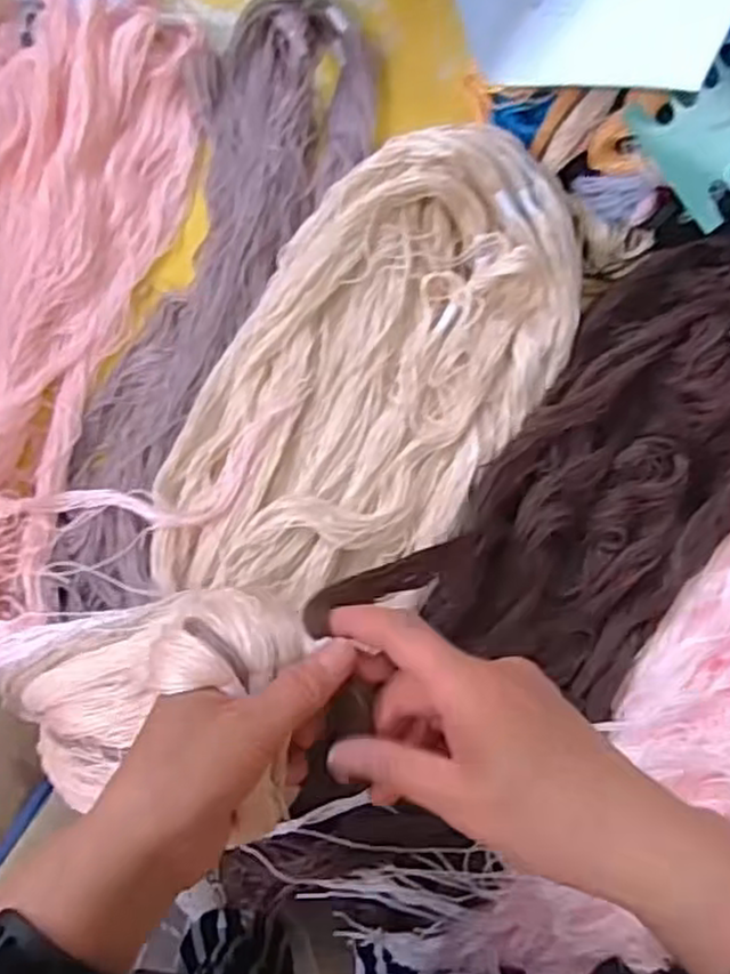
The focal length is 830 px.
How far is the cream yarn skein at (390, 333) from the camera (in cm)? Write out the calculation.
Endpoints: (495, 127), (166, 595)
Actual size ≈ 33.7 cm
Size in the image = √((495 − 166)² + (595 − 127)²) = 572 px
Distance from the camera = focal length × actual size / size in the image = 830 × 33.7 / 572 = 48.9 cm
